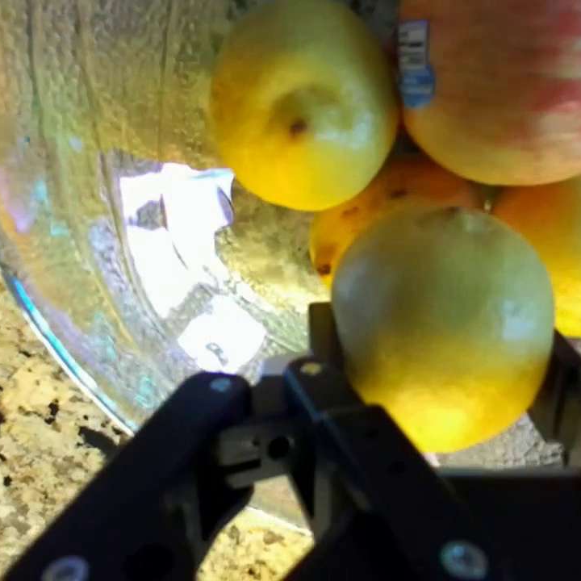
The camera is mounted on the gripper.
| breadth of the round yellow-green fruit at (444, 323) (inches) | 2 |
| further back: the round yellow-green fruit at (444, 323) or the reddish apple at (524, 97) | reddish apple |
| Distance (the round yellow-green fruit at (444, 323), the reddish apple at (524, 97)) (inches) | 3 |
